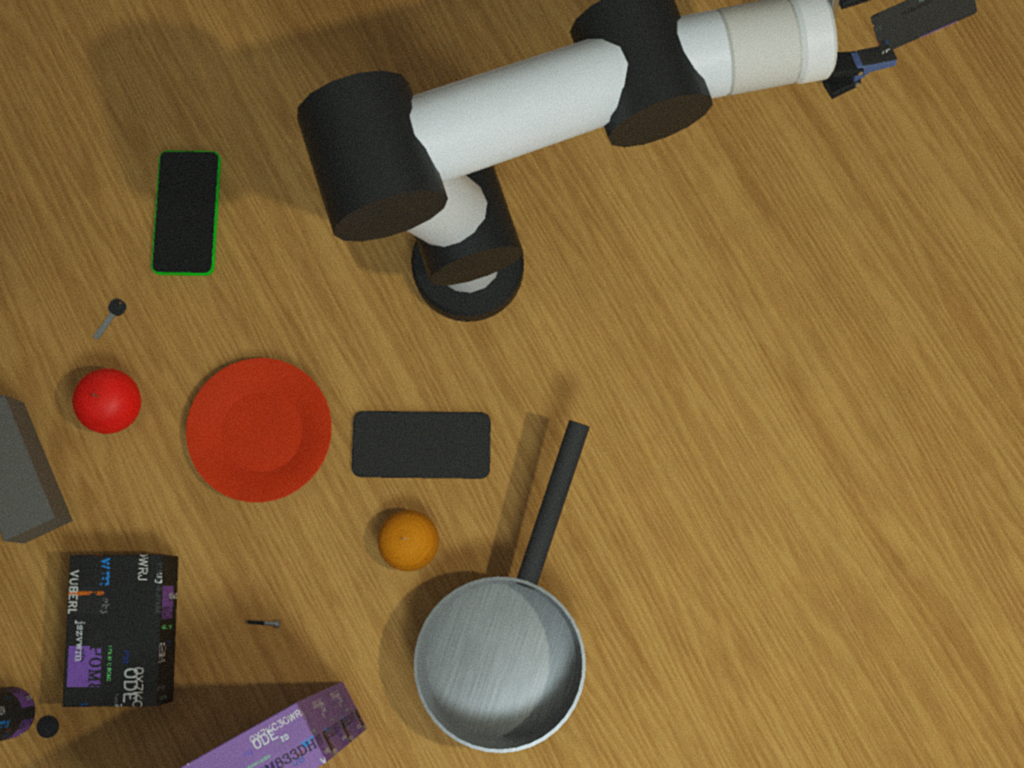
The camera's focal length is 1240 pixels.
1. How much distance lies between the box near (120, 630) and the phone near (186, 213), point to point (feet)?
1.5 feet
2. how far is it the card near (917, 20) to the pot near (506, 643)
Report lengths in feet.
2.4 feet
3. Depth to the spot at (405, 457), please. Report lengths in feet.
4.4 feet
